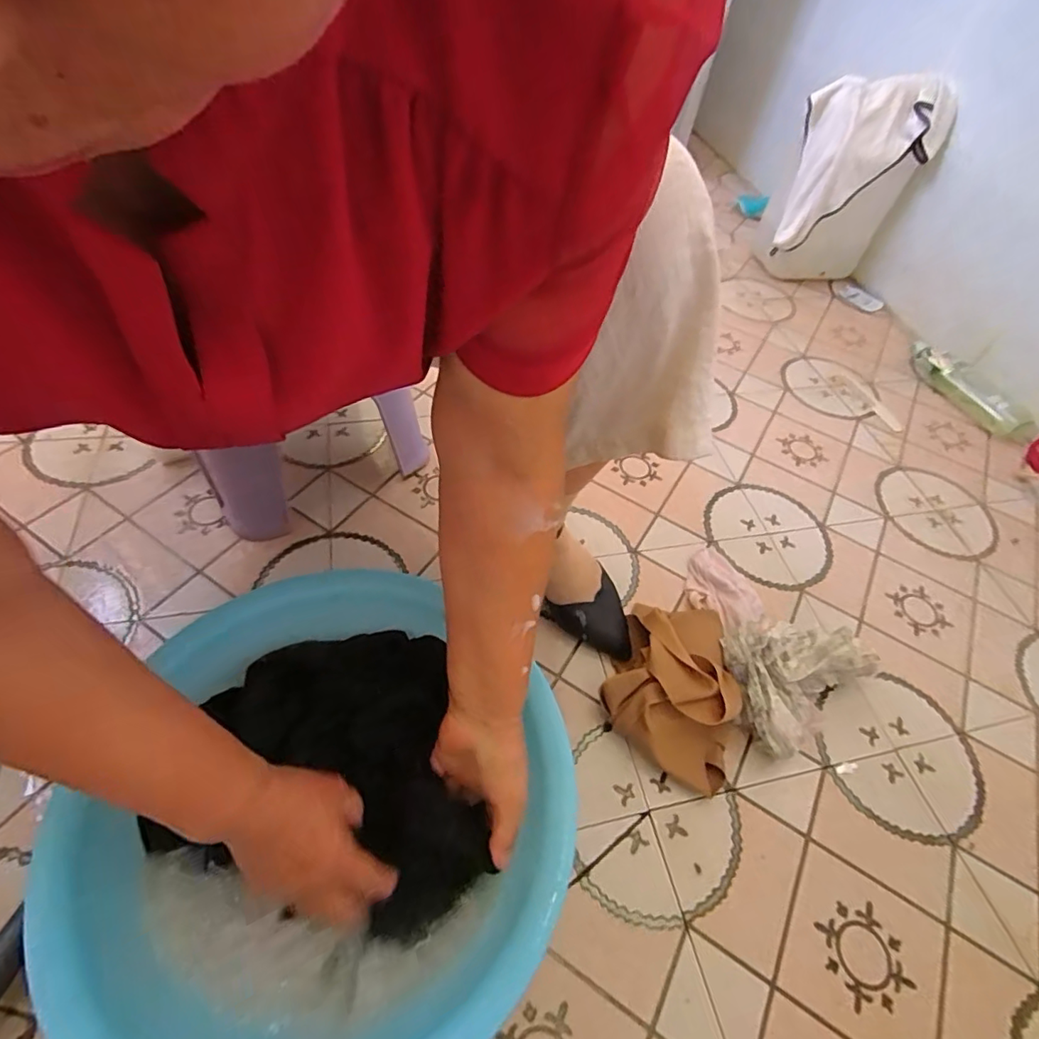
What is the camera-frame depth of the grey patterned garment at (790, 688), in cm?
60.1
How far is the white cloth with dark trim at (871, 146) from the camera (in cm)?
109.9
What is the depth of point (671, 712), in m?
0.557
